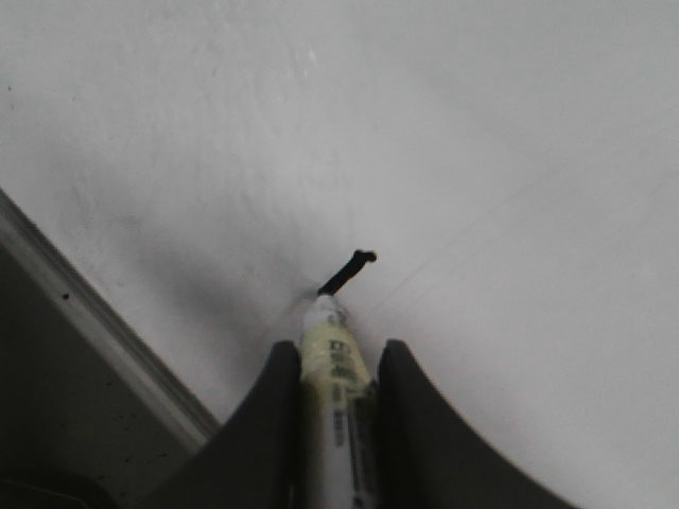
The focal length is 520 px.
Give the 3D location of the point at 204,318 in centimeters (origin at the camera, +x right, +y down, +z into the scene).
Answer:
(-5.3, 2.9, 19.7)

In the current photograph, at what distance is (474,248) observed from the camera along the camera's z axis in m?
0.156

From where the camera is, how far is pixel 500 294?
0.156 m

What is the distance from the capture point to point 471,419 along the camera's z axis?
0.541 feet

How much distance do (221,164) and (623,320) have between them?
5.35 inches

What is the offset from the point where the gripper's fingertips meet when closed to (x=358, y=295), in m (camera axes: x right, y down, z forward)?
(0.004, -0.014, 0.056)

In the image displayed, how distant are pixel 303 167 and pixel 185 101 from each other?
51 millimetres

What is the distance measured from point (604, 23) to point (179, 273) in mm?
159

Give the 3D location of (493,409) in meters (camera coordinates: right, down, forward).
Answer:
(0.047, 0.052, 0.162)

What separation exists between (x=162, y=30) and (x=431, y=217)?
11.6 cm

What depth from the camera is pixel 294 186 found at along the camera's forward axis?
0.175 m

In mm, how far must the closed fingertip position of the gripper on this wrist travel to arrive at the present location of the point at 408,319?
55

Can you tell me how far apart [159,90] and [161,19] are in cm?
2.4

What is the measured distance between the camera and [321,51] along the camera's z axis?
16.5 cm

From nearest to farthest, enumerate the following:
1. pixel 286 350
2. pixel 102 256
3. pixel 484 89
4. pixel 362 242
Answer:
pixel 286 350
pixel 484 89
pixel 362 242
pixel 102 256

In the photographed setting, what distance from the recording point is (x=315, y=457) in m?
0.077

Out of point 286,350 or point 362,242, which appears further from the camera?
point 362,242

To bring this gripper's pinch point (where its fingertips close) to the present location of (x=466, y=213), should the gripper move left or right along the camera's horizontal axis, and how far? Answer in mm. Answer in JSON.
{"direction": "right", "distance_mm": 36}

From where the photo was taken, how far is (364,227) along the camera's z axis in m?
0.168

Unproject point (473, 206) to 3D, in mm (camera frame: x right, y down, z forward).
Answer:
(39, -11, 155)

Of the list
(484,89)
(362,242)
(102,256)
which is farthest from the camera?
(102,256)

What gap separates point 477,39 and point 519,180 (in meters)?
0.041

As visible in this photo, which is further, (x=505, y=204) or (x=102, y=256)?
(x=102, y=256)

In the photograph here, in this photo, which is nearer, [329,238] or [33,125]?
[329,238]

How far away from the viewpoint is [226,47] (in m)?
0.177

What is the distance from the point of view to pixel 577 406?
153 mm

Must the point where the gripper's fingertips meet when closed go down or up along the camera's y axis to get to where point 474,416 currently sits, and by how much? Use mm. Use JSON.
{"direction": "down", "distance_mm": 23}
